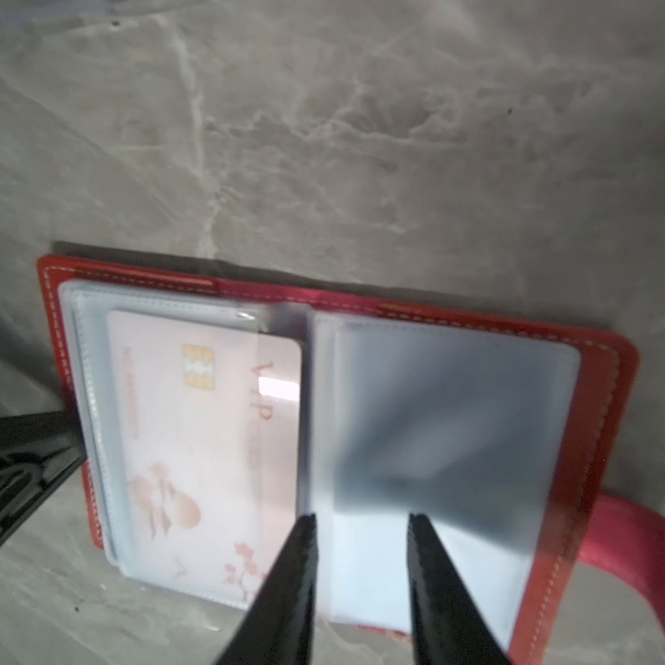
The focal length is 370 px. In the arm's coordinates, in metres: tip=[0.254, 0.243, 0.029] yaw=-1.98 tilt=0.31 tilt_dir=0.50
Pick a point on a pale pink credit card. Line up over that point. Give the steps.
Pale pink credit card: pixel (206, 436)
Spot straight below the gripper: (363, 501)
Error right in the image ≈ -0.047 m
Error up in the image ≈ 0.013 m
Image right, in the arm's axes = (cos(yaw), sin(yaw)) = (cos(-1.98), sin(-1.98)) = (-0.398, -0.917)
Image up, in the arm's axes = (-sin(yaw), cos(yaw)) = (0.917, -0.398)
Move = error right × image right + error up × image up = -0.047 × (-0.398, -0.917) + 0.013 × (0.917, -0.398) = (0.031, 0.038) m
Goal = tip + move = (0.254, 0.243) + (0.031, 0.038) = (0.285, 0.281) m
Length of the move = √(0.031² + 0.038²) = 0.049 m
Already lined up (within 0.02 m)? 0.049 ≥ 0.02, so no
